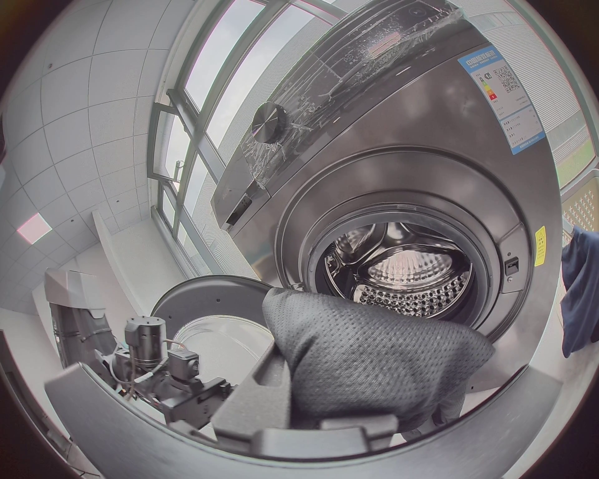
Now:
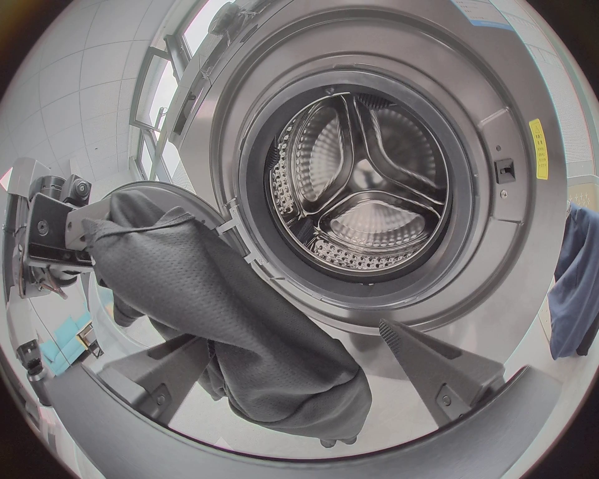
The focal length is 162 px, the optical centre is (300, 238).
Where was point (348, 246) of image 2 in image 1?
[387, 287]
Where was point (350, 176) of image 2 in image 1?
[384, 236]
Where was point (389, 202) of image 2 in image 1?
[421, 250]
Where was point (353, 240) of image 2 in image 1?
[390, 280]
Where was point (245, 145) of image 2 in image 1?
[316, 253]
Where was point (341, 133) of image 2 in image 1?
hidden
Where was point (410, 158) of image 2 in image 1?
hidden
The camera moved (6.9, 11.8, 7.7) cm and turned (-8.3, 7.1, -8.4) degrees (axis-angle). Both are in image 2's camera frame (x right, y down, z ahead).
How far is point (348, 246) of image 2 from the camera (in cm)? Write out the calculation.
In image 1: (387, 287)
Lens distortion: too large to triangulate
Depth by eye ≈ 51.4 cm
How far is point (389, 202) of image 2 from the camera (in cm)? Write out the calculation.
In image 1: (421, 250)
Lens distortion: too large to triangulate
Depth by eye ≈ 40.9 cm
